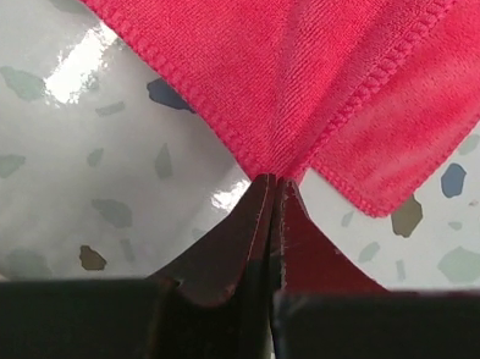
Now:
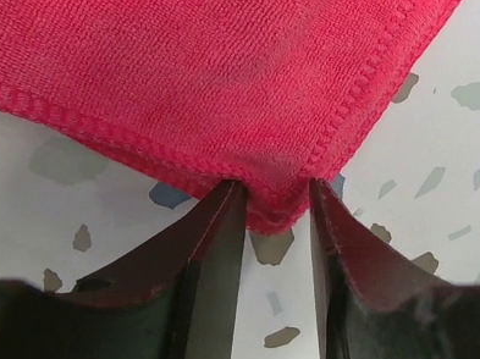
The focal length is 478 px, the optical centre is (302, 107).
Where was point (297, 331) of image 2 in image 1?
hidden
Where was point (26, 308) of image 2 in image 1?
on the gripper
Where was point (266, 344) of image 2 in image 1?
hidden
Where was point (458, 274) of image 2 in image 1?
out of view
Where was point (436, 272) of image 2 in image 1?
out of view
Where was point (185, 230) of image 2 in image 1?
on the gripper
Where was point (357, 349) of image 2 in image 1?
on the gripper
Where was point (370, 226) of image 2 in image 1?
out of view
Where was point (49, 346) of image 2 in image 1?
on the gripper
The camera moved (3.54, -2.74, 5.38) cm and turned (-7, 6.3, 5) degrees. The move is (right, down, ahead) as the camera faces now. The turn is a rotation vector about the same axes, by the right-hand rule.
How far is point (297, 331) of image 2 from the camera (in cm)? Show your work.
In image 1: hidden, so can't triangulate
Depth by eye ~ 17.9 cm
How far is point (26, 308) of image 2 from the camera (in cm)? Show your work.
In image 1: it moves with the camera, so can't triangulate
Depth by eye ~ 3.5 cm
